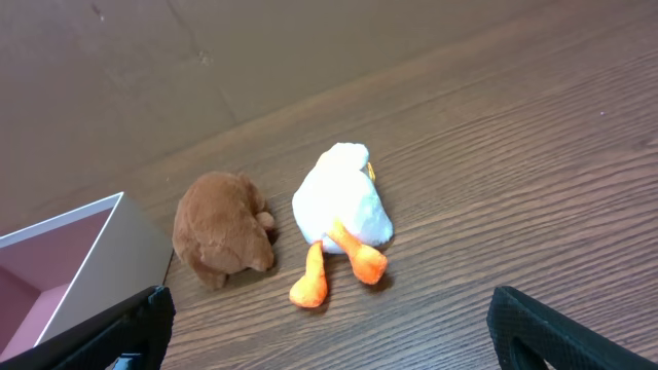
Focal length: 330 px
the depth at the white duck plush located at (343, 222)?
27.0 cm.
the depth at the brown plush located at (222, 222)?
28.8 cm.
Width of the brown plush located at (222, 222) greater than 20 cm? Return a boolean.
False
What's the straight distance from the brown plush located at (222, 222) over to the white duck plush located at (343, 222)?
10.5 cm.
